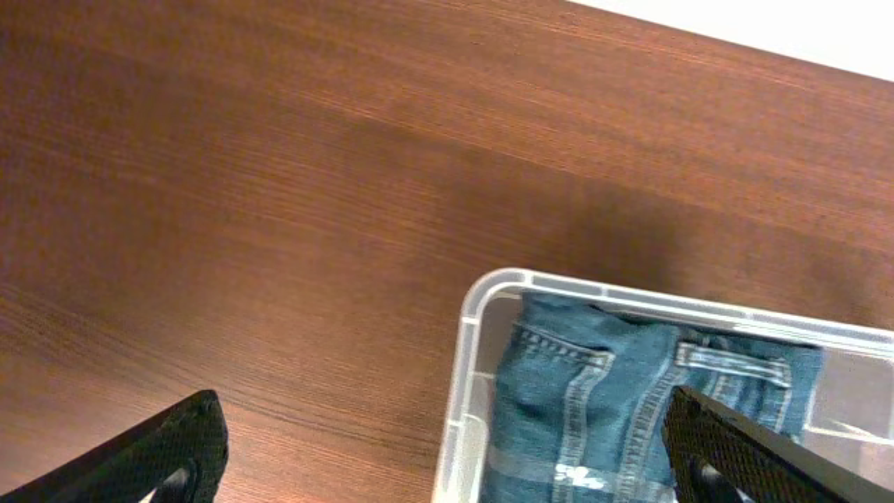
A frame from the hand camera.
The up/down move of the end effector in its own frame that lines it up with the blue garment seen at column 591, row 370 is 0.113 m down.
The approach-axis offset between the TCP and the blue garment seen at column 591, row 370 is 0.145 m.
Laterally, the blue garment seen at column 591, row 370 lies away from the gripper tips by 0.087 m right.
